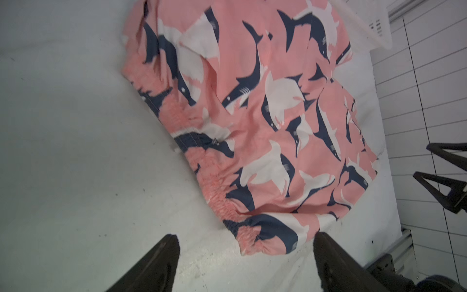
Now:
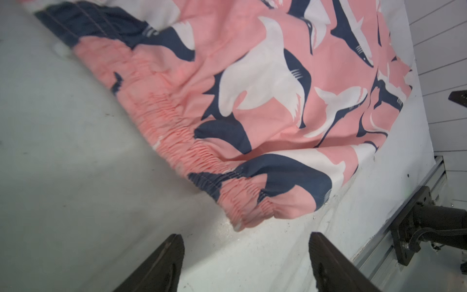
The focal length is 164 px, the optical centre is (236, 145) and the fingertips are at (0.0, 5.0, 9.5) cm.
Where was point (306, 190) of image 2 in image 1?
[281, 240]
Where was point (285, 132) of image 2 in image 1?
[276, 199]
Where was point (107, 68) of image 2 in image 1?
[195, 161]
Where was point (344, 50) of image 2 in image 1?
[322, 146]
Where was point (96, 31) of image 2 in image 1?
[194, 144]
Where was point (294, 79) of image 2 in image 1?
[284, 170]
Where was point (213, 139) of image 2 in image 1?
[234, 199]
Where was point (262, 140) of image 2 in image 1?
[261, 203]
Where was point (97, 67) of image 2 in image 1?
[191, 161]
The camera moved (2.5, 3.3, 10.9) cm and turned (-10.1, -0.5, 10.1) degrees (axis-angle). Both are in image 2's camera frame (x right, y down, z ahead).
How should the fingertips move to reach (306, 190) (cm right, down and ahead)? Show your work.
In image 1: (281, 240)
Lens distortion: small, but non-square pixels can throw off triangulation
Estimated depth ≈ 11.5 cm
Right of the camera ≈ 5.0 cm
Down from the camera ≈ 3.0 cm
From the fingertips = (right, down, depth) - fingertips = (5.0, 3.0, 11.5) - (0.0, 5.0, 9.5) = (5.0, -2.0, 2.0) cm
Between the fingers? no
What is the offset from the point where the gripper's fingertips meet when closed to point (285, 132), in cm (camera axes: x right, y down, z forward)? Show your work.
In image 1: (276, 199)
Lens distortion: small, but non-square pixels can throw off triangulation
Estimated depth ≈ 15.8 cm
Right of the camera = (x - centre x) * depth / focal length = (285 - 236) * 15.8 / 164 = 4.7 cm
Down from the camera = (y - centre y) * depth / focal length = (132 - 145) * 15.8 / 164 = -1.3 cm
From the fingertips = (right, down, depth) - fingertips = (4.7, -1.3, 15.8) - (0.0, 5.0, 9.5) = (4.7, -6.3, 6.3) cm
Between the fingers? no
